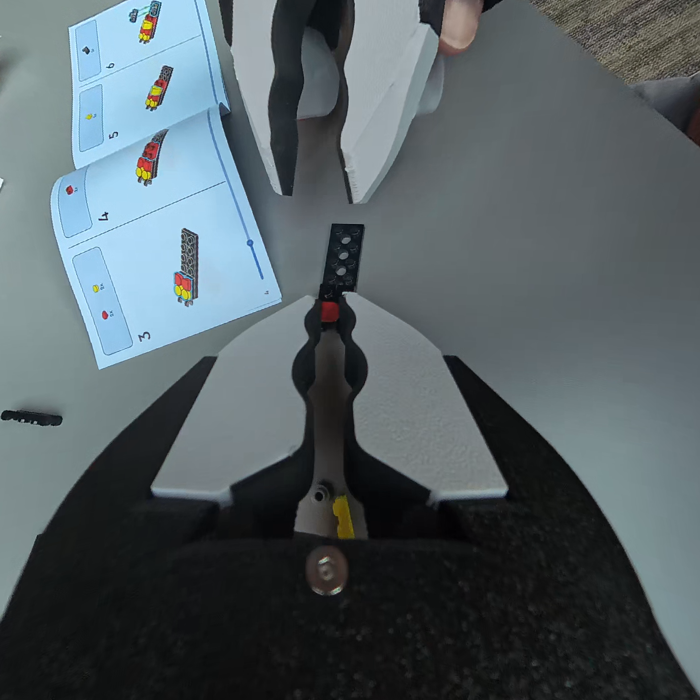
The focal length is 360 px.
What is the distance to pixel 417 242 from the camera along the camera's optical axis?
0.165 meters

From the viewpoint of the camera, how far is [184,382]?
85mm

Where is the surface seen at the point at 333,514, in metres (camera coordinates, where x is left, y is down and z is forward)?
(0.008, 0.065, 0.150)

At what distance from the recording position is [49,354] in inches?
7.24

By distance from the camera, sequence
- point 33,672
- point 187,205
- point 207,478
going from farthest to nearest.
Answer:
point 187,205
point 207,478
point 33,672

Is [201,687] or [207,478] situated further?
[207,478]

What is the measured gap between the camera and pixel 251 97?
0.129 metres

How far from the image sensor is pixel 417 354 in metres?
0.097

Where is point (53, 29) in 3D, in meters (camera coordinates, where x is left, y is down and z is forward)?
(0.220, -0.238, 0.234)

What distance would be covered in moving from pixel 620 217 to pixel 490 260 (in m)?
0.055

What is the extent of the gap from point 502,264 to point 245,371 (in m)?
0.123

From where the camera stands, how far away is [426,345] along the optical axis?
0.101 m

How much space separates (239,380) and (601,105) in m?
0.201

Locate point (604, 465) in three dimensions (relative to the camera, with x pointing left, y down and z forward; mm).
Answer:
(-91, 40, 139)

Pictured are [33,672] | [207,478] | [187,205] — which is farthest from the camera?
[187,205]

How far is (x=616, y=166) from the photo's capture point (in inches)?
6.19

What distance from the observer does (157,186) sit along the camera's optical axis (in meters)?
0.169

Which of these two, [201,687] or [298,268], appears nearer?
[201,687]

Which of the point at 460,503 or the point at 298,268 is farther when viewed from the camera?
the point at 298,268

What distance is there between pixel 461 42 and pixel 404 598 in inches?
6.07

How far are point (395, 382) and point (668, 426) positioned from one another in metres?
0.116

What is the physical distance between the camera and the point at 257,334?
101 mm

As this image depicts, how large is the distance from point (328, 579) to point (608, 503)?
126mm
